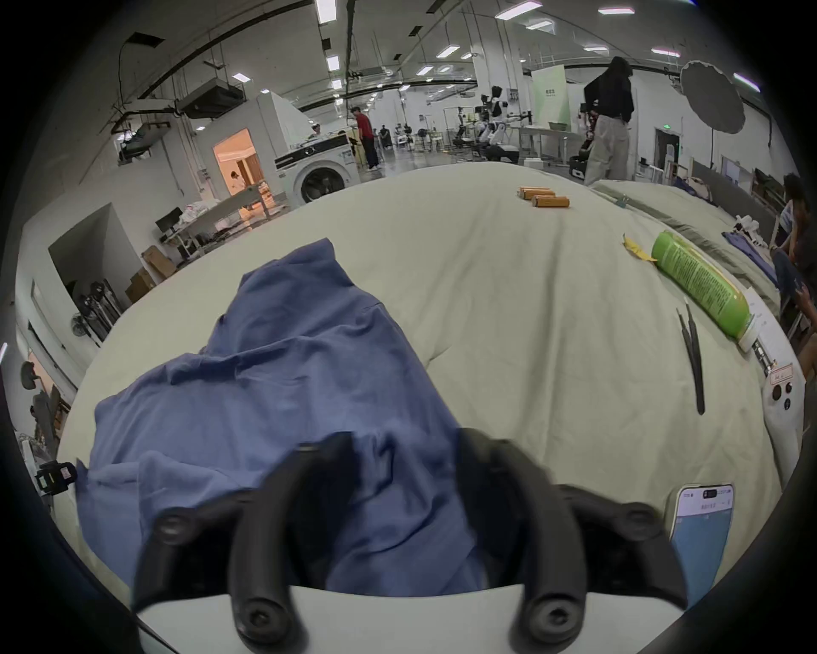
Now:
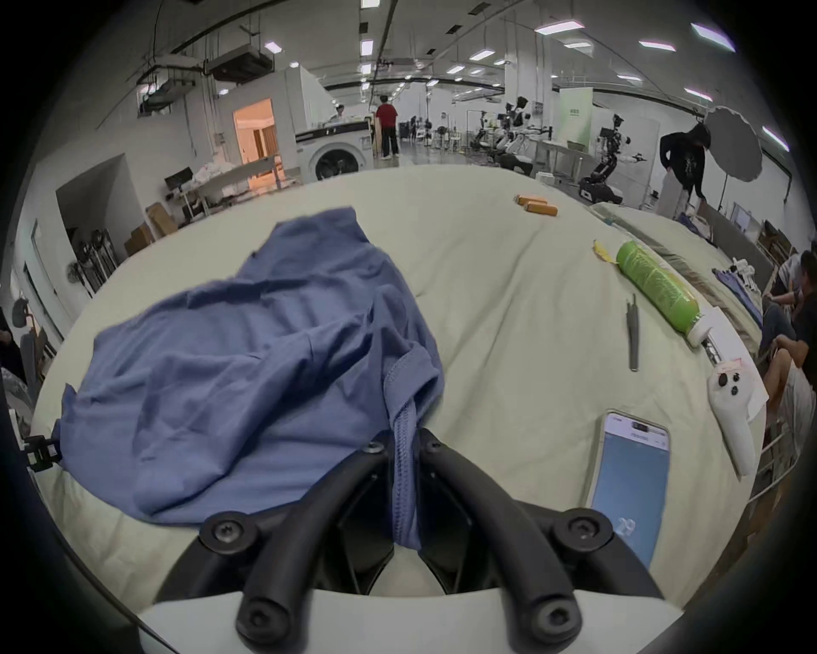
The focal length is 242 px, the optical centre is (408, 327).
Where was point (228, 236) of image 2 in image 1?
[210, 284]
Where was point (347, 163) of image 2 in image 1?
[332, 181]
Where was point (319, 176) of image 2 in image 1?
[307, 199]
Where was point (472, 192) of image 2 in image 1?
[470, 194]
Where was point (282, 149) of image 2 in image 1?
[267, 176]
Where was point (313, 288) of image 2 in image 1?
[292, 359]
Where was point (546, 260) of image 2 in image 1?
[582, 274]
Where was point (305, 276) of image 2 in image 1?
[281, 344]
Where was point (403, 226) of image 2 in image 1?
[398, 251]
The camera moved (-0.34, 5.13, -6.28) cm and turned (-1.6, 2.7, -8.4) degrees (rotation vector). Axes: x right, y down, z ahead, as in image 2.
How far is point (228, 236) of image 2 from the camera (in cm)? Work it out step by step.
Match in image 1: (210, 284)
Lens distortion: too large to triangulate
Depth ≈ 45.2 cm
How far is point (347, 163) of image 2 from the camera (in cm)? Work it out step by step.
Match in image 1: (332, 181)
Lens distortion: too large to triangulate
Depth ≈ 164.1 cm
